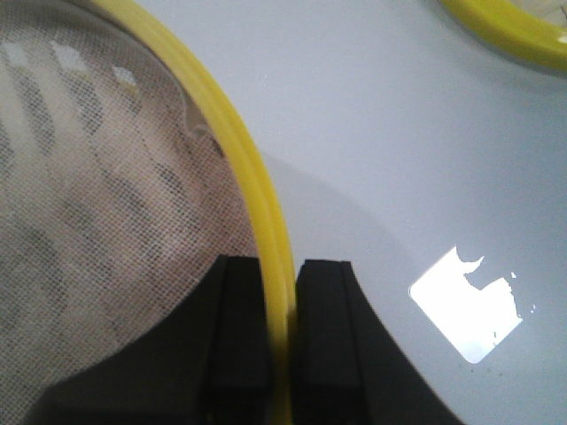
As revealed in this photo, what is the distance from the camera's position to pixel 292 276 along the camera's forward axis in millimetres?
99

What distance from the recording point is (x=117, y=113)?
5.89 inches

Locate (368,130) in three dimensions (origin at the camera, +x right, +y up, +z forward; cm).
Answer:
(5.0, 3.6, 25.4)

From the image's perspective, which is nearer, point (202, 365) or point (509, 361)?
point (202, 365)

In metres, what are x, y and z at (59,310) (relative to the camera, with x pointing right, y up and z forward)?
(-0.075, -0.039, 0.146)

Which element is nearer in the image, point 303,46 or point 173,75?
point 173,75

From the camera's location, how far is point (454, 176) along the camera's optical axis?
0.823ft

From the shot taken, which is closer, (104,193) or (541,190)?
(104,193)

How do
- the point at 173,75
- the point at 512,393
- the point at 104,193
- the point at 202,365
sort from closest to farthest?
1. the point at 202,365
2. the point at 173,75
3. the point at 104,193
4. the point at 512,393

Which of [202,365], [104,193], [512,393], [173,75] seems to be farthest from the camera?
[512,393]

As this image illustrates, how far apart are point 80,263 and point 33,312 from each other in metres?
0.023

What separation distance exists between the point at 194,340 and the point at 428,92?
0.225 meters

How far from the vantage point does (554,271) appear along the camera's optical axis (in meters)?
0.243

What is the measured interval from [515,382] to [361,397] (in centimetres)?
20.7

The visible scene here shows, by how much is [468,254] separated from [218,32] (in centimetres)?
19.4

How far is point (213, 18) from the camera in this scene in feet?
0.864

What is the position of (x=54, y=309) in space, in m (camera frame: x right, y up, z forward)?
(-0.077, -0.039, 0.146)

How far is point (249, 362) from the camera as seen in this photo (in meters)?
0.076

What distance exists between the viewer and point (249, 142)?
10.4 centimetres

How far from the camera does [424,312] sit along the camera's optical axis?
0.779ft

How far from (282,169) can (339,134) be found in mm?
40

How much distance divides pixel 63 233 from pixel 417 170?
18.5 cm

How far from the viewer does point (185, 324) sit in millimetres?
82
